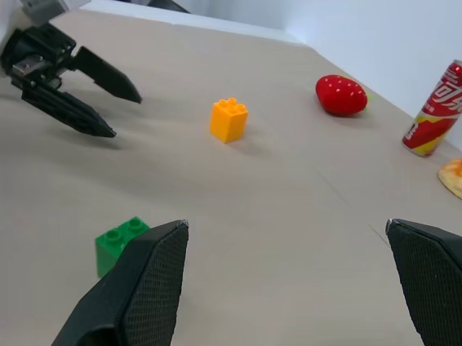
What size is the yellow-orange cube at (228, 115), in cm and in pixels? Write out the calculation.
Real span ≈ 5.2 cm
Edges: (224, 142), (232, 98)
Span in the image = sqrt((232 - 224)^2 + (142 - 98)^2) = 45 px
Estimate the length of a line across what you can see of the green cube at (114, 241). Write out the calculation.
Real span ≈ 3.6 cm
Edges: (96, 261), (137, 217)
Span in the image = sqrt((137 - 96)^2 + (261 - 217)^2) = 60 px
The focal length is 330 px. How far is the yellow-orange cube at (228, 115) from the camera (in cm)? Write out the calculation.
Distance from the camera = focal length * real span / span in the image = 330 * 5.2 / 45 = 38.1 cm
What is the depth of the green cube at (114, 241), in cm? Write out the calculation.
Distance from the camera = focal length * real span / span in the image = 330 * 3.6 / 60 = 19.8 cm
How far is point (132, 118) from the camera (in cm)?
35.5
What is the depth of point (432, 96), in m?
0.503
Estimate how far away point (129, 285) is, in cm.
6.3
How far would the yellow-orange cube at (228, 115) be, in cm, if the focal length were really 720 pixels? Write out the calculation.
Distance from the camera = focal length * real span / span in the image = 720 * 5.2 / 45 = 83.2 cm
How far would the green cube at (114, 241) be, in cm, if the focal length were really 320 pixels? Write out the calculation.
Distance from the camera = focal length * real span / span in the image = 320 * 3.6 / 60 = 19.2 cm
